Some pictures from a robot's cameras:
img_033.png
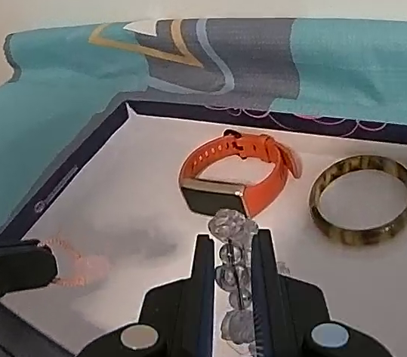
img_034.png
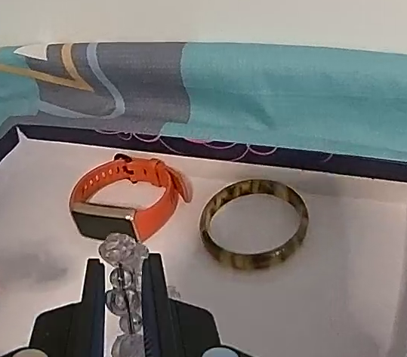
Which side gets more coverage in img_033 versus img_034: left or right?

left

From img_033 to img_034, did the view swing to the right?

yes

